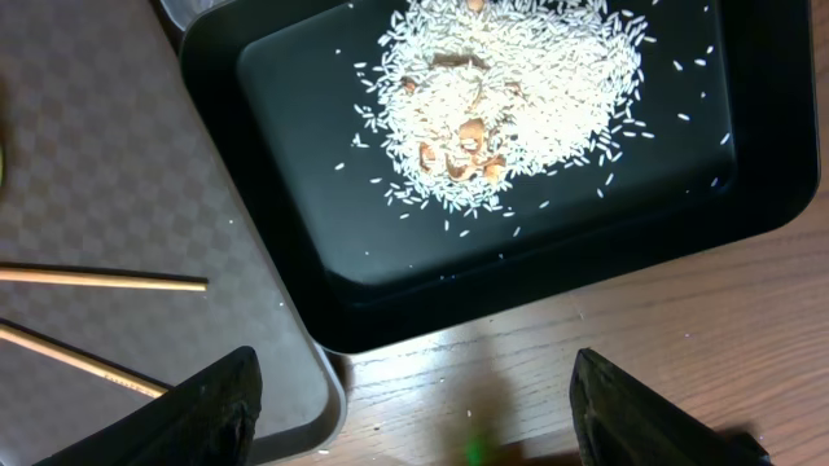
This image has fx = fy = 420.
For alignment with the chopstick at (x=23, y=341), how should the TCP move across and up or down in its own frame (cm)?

Left by 26.8cm / down by 11.7cm

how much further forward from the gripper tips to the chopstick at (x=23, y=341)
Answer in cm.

About 15.6cm

